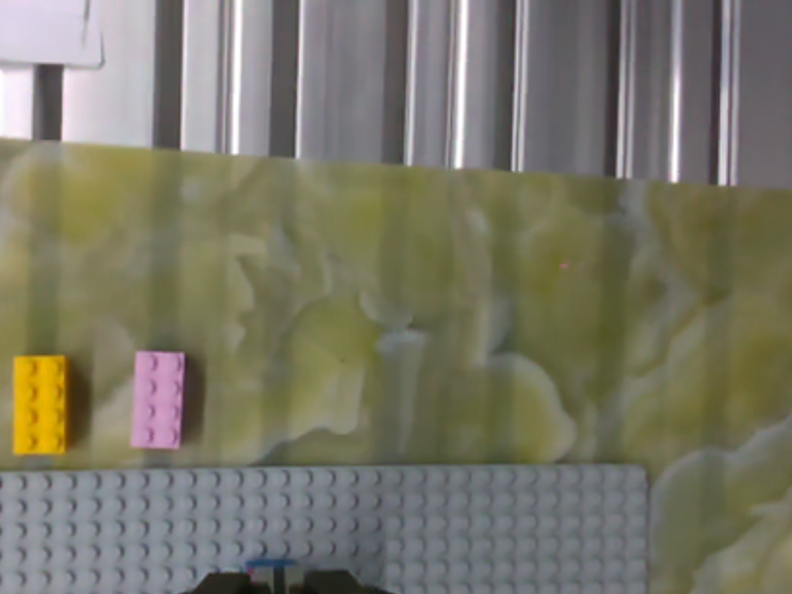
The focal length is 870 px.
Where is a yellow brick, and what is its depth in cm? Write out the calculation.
Location: (39, 435)
Edge pixels: (40, 358), (40, 453)
Size in pixels = 453 - 358 = 95 px
Physical size ≈ 3.1 cm
Distance from the camera = focal length * physical size / size in pixels = 870 * 3.1 / 95 = 28.4 cm
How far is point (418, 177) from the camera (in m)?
0.306
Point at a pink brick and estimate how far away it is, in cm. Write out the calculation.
Location: (160, 365)
Edge pixels: (155, 446), (161, 351)
Size in pixels = sqrt((161 - 155)^2 + (446 - 351)^2) = 95 px
Physical size ≈ 3.1 cm
Distance from the camera = focal length * physical size / size in pixels = 870 * 3.1 / 95 = 28.4 cm
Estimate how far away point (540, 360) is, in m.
0.310
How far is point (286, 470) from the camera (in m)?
0.299
